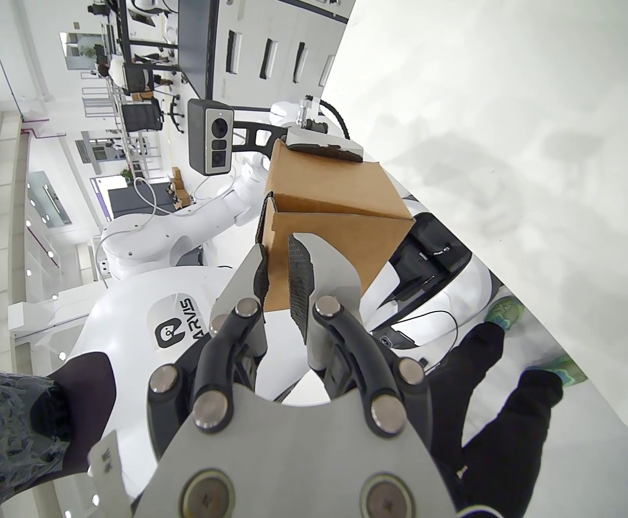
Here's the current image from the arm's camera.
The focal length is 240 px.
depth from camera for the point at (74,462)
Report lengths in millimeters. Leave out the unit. 244
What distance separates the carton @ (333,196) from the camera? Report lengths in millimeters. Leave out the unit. 141
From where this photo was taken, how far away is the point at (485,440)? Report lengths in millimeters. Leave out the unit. 624
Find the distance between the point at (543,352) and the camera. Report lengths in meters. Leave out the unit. 0.936
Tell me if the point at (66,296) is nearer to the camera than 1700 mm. No.
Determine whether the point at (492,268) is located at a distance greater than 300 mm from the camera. Yes.
